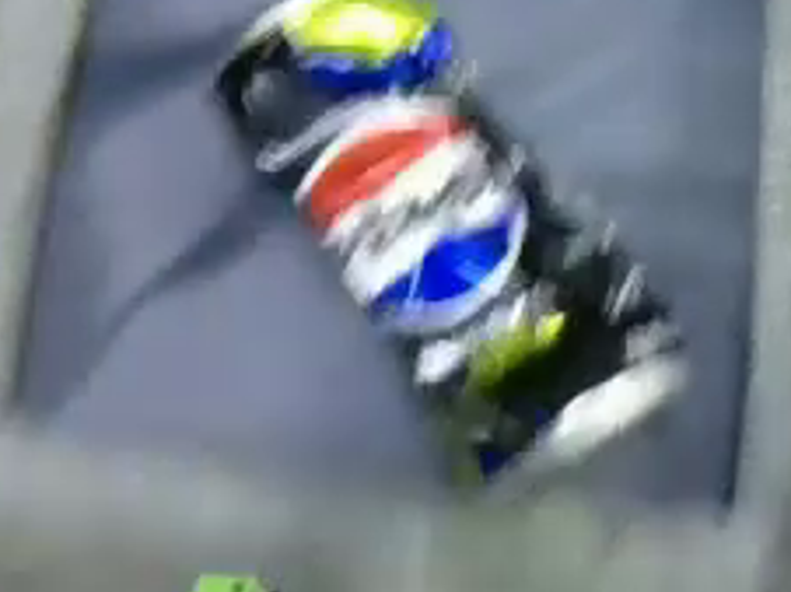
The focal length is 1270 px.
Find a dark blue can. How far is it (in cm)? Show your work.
Location: (439, 218)
Edges: (346, 289), (535, 162)
Span in pixels = sqrt((535 - 346)^2 + (289 - 162)^2) = 228 px
Real span ≈ 4.7 cm
Distance = focal length * real span / span in pixels = 1270 * 4.7 / 228 = 26.2 cm
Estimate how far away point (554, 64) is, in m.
0.299
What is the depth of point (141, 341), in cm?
27.3
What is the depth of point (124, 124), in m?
0.283
